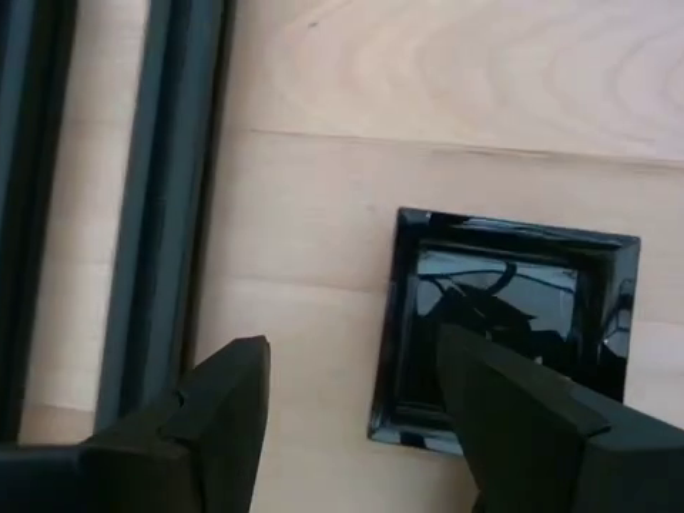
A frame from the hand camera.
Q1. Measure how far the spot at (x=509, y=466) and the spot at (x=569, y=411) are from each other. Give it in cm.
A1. About 1.8 cm apart.

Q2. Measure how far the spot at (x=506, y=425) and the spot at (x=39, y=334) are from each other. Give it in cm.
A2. About 14.3 cm apart.

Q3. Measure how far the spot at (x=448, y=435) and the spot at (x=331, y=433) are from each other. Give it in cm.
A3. About 3.8 cm apart.

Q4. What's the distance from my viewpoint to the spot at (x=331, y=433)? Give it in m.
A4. Roughly 0.140 m.

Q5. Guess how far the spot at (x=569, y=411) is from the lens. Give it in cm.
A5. Close to 6.7 cm.

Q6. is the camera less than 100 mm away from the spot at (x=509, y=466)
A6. yes

